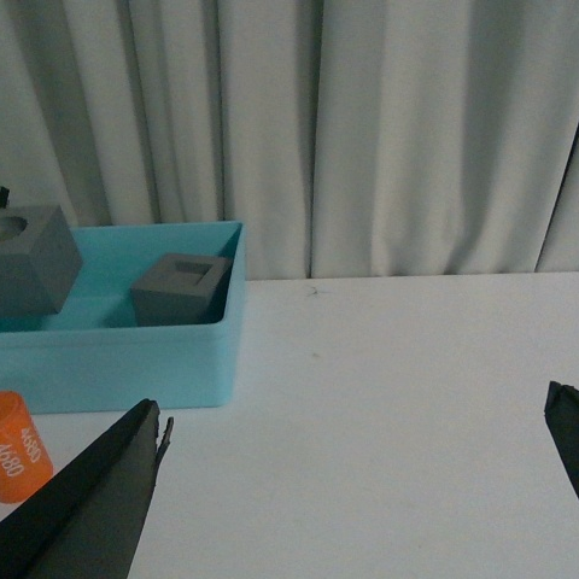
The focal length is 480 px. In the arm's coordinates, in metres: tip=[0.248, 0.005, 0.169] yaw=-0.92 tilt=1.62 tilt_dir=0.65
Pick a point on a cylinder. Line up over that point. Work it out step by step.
Cylinder: at (6, 445)
Where the gripper would land: below the image
Offset right in the image ≈ -0.229 m
Offset up in the image ≈ 0.184 m
Image right, in the arm's axes = (cos(yaw), sin(yaw)) = (cos(-0.92), sin(-0.92)) = (0.606, -0.796)
Image up, in the arm's axes = (-sin(yaw), cos(yaw)) = (0.796, 0.606)
Move = offset right × image right + offset up × image up = -0.229 × (0.606, -0.796) + 0.184 × (0.796, 0.606) = (0.008, 0.294) m
New position = tip + move = (0.248, 0.005) + (0.008, 0.294) = (0.256, 0.299) m
Distance to move = √(0.008² + 0.294²) = 0.294 m
Lined up already (within 0.02 m)? 0.294 ≥ 0.02, so no
